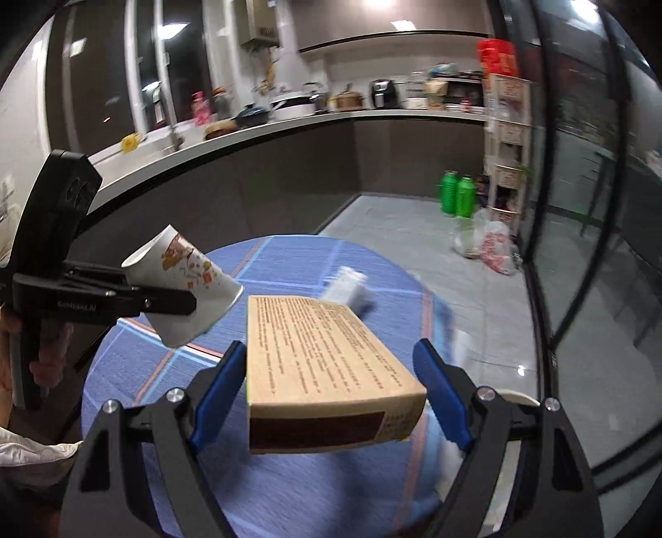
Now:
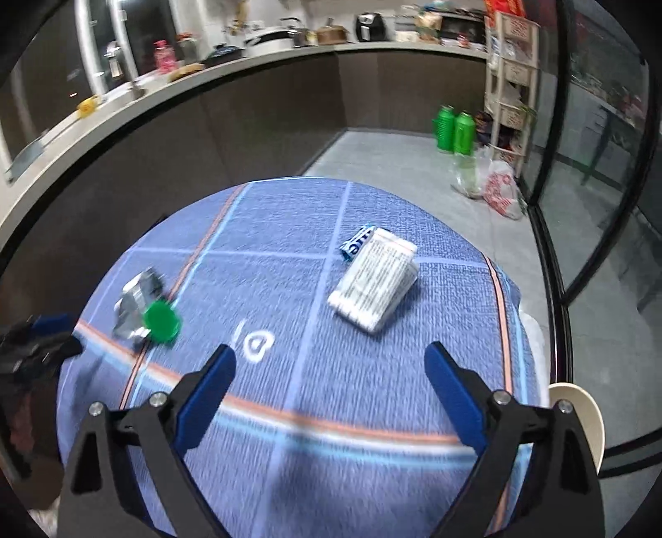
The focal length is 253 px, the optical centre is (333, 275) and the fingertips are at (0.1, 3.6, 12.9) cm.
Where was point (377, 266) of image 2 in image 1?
[340, 286]
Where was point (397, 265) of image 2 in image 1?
[353, 288]
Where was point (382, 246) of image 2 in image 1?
[345, 277]
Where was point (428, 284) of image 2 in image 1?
[377, 303]
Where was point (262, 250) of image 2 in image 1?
[275, 281]
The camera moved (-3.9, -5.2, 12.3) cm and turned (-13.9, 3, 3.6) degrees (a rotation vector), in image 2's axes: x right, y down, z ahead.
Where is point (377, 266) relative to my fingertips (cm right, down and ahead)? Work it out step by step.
Match in image 1: (340, 286)
Lens distortion: small
Without the rotation = (340, 286) rotated by (13.9, -3, -3.6) degrees = (325, 224)
Shift in x = 325 − 377 = -52 px
Pixels from centre = 325 − 333 = -8 px
Depth = (focal length × move right − pixels from centre × move ahead) / shift = (253 × (-3.9) − (-8) × 12.3) / (-52) = (-986.7 − (-98.4)) / (-52) = -888.3 / (-52) = 17.1 cm
Right of the camera = (x − centre x) × depth / focal length = (377 − 333) × 17.1 / 253 = 3.0 cm
Down from the camera = (y − centre y) × depth / focal length = (266 − 275) × 17.1 / 253 = -0.6 cm
From the fingertips = (right, down, depth) − fingertips = (3.0, -0.6, 17.1) − (0.1, 3.6, 12.9) = (2.9, -4.2, 4.2) cm
Would closing now pinch that exact spot? no
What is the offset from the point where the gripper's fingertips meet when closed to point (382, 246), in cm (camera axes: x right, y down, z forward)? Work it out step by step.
Match in image 1: (345, 277)
Lens distortion: small
Without the rotation = (345, 277) rotated by (13.9, -3, -3.6) degrees = (330, 214)
Shift in x = 330 − 382 = -52 px
Pixels from centre = 330 − 333 = -3 px
Depth = (focal length × move right − pixels from centre × move ahead) / shift = (253 × (-3.9) − (-3) × 12.3) / (-52) = (-986.7 − (-36.9)) / (-52) = -949.8 / (-52) = 18.3 cm
Right of the camera = (x − centre x) × depth / focal length = (382 − 333) × 18.3 / 253 = 3.5 cm
Down from the camera = (y − centre y) × depth / focal length = (246 − 275) × 18.3 / 253 = -2.1 cm
From the fingertips = (right, down, depth) − fingertips = (3.5, -2.1, 18.3) − (0.1, 3.6, 12.9) = (3.4, -5.7, 5.4) cm
Would closing now pinch that exact spot? no
